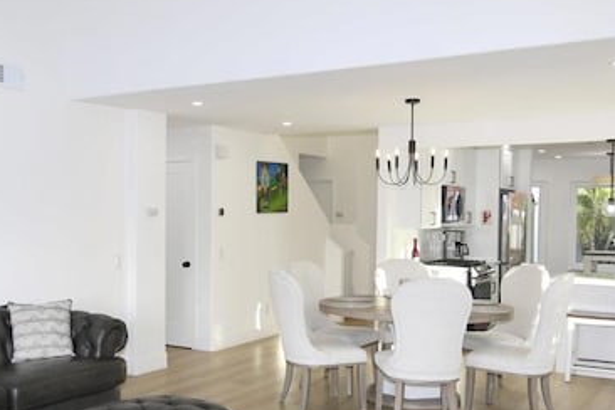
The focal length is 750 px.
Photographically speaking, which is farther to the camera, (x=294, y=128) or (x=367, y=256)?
(x=367, y=256)

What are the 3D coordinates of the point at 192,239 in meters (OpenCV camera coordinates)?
(-1.27, 0.38, 8.16)

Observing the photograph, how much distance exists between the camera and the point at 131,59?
235 inches

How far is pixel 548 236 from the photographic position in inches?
487

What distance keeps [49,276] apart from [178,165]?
2.46m

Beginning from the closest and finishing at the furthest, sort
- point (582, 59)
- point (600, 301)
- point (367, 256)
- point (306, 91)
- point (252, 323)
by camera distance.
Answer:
1. point (582, 59)
2. point (306, 91)
3. point (600, 301)
4. point (252, 323)
5. point (367, 256)

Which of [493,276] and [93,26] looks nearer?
[93,26]

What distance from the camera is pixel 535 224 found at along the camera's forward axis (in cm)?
1218

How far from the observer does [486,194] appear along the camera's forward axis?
984 cm

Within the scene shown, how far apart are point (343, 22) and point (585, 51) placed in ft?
4.83

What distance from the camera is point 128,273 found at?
6937 millimetres

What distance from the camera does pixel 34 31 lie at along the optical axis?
6.04 meters

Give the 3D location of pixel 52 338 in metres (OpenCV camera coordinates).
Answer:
(-1.84, 0.97, 5.23)

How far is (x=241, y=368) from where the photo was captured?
23.6 ft

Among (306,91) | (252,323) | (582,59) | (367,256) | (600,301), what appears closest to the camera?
(582,59)

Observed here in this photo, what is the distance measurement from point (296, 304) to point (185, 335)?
116 inches

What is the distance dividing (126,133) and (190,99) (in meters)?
0.95

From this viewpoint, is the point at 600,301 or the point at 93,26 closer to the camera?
the point at 93,26

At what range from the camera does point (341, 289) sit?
34.3 ft

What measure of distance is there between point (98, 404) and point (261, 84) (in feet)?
8.60

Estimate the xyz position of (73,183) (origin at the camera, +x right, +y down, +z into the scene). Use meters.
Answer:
(-2.06, -0.19, 6.39)

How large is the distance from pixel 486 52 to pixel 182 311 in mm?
4880

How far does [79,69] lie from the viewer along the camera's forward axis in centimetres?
624
